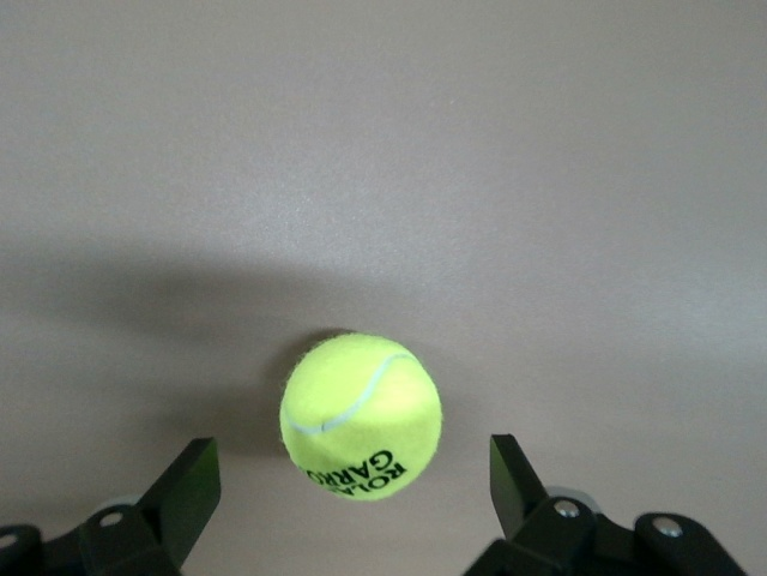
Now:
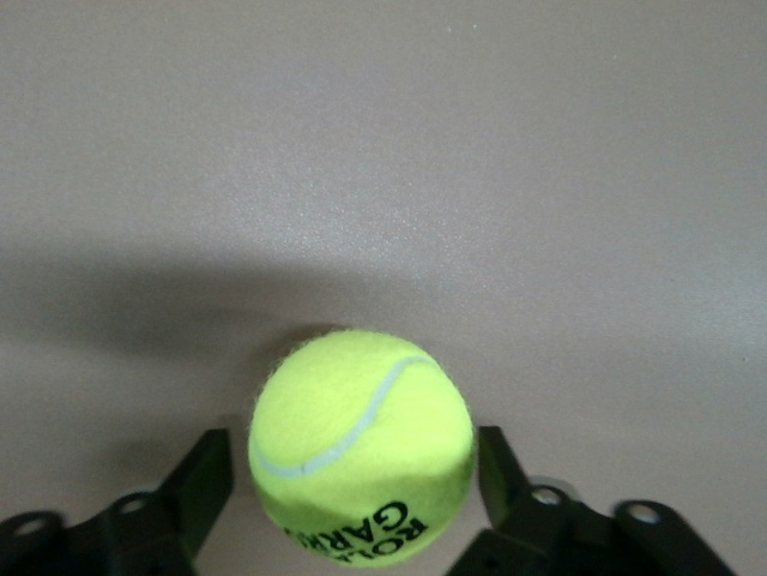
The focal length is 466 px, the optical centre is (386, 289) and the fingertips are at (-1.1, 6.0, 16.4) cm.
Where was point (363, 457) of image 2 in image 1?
[363, 420]
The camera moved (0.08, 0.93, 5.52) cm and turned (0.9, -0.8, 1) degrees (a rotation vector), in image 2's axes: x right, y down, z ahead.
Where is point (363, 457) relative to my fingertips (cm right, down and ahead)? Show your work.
In image 1: (363, 420)
Lens distortion: small
Without the rotation = (363, 420) rotated by (-0.9, 0.8, -1) degrees = (372, 428)
Disparity in y = 428 - 457 = -29 px
Pixels from centre = 428 - 289 = 139 px
Depth = (focal length × move down - pixels from centre × move ahead) / disparity = (466 × 0.93 - 139 × 5.52) / (-29) = (433.38 - 767.28) / (-29) = -333.9 / (-29) = 11.5 cm
Right of the camera = (x - centre x) × depth / focal length = (363 - 386) × 11.5 / 466 = -0.6 cm
Down from the camera = (y - centre y) × depth / focal length = (457 - 289) × 11.5 / 466 = 4.1 cm
From the fingertips = (right, down, depth) - fingertips = (-0.6, 4.1, 11.5) - (-1.1, 6.0, 16.4) = (0.5, -1.9, -4.9) cm
Between the fingers? no
